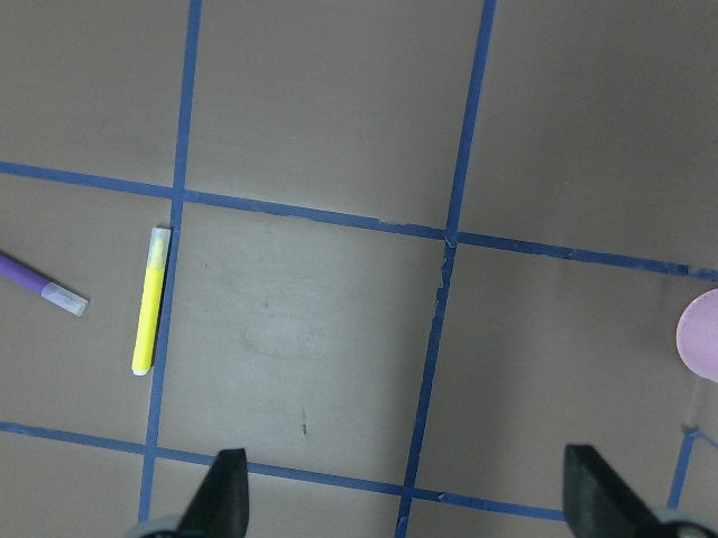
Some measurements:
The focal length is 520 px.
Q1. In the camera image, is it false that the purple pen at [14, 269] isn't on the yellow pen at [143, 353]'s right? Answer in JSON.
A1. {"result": "no"}

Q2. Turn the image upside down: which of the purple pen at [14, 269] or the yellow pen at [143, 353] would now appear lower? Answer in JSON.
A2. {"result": "the purple pen"}

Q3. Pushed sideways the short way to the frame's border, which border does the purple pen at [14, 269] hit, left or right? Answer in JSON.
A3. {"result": "left"}

